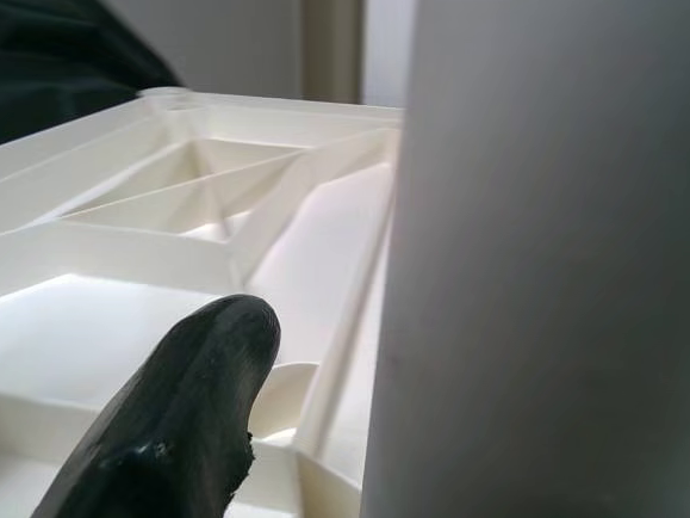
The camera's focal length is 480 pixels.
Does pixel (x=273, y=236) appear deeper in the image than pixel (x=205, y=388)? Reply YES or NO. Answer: YES
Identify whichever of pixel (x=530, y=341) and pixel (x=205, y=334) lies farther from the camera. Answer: Pixel (x=205, y=334)
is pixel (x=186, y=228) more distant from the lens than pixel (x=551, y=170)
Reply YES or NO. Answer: YES
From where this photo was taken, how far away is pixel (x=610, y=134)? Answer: Roughly 1.6 inches
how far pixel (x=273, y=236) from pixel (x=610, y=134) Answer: Roughly 9.2 inches
